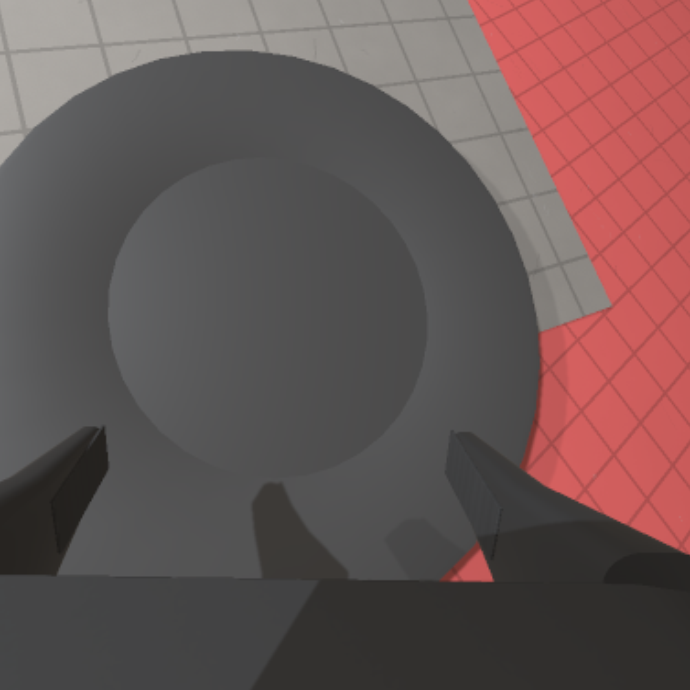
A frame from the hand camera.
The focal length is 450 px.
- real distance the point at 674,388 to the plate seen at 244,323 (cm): 25
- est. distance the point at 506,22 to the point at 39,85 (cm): 30
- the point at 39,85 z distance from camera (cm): 18
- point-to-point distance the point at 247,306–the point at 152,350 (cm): 5
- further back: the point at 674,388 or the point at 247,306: point at 674,388
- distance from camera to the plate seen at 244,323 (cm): 20
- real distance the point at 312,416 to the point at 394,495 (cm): 5
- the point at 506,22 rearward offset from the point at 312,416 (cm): 9
